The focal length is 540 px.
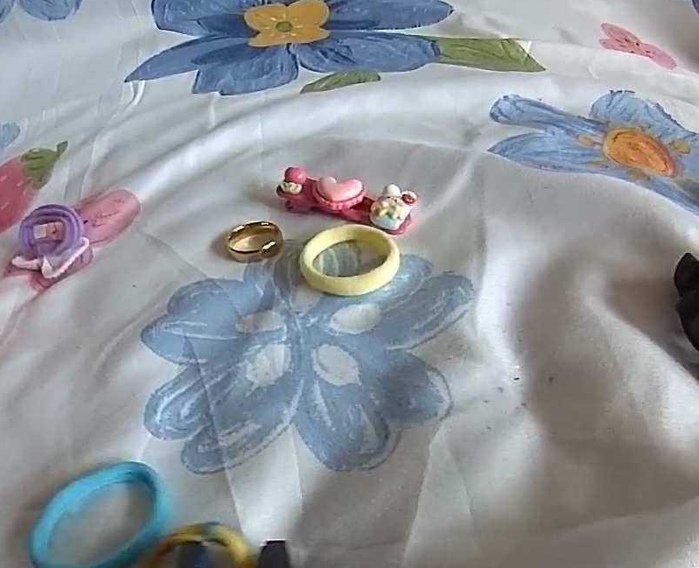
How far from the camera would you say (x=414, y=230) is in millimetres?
210

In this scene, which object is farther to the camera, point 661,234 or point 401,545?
point 661,234

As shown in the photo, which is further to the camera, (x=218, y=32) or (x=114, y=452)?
(x=218, y=32)

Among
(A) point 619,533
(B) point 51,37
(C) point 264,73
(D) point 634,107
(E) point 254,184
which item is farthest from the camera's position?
(B) point 51,37

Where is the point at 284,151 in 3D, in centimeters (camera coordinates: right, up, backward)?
(-3.1, 6.9, -27.4)

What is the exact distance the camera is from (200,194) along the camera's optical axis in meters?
0.26

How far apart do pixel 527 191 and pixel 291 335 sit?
0.387 feet

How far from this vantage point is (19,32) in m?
0.45

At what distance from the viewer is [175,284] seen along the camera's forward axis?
0.679ft

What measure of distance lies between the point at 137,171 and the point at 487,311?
213 mm

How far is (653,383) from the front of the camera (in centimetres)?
13.8

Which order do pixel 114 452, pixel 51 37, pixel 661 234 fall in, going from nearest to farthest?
pixel 114 452
pixel 661 234
pixel 51 37

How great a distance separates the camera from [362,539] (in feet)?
0.37

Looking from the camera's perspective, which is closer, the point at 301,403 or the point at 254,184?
the point at 301,403

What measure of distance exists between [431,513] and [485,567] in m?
0.02

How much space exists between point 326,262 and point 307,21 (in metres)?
0.34

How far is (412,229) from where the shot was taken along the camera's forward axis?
210mm

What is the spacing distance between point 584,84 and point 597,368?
261 mm

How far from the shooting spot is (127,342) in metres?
0.18

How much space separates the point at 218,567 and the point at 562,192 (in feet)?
0.63

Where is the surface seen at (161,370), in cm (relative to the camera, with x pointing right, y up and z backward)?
(-6.2, -2.8, -16.9)

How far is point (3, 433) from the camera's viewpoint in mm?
152

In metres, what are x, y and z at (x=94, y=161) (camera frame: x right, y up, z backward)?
(-0.160, 0.088, -0.321)
